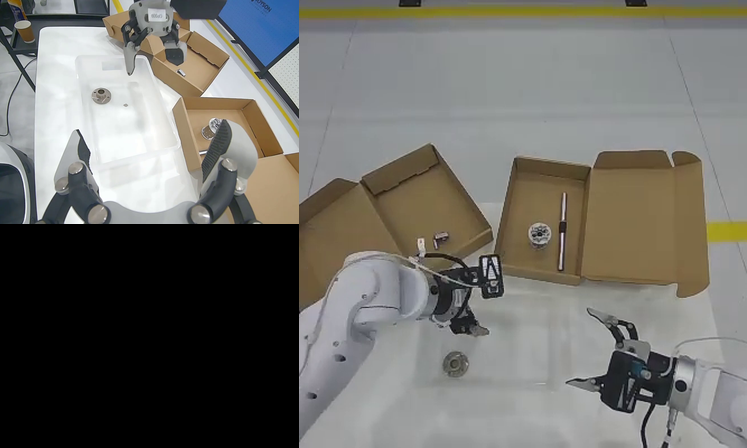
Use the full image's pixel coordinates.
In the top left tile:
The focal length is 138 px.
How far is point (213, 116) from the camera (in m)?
0.487
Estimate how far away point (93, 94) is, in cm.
38.8
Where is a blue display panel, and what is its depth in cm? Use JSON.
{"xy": [276, 8], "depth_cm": 126.9}
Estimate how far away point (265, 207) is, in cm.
27.4
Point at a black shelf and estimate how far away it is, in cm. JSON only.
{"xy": [17, 45], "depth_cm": 67.2}
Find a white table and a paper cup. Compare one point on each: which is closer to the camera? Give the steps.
White table: at (54, 50), depth ≈ 43.7 cm
Paper cup: at (23, 31), depth ≈ 65.6 cm
Depths: 43.7 < 65.6
Closer to the camera: white table
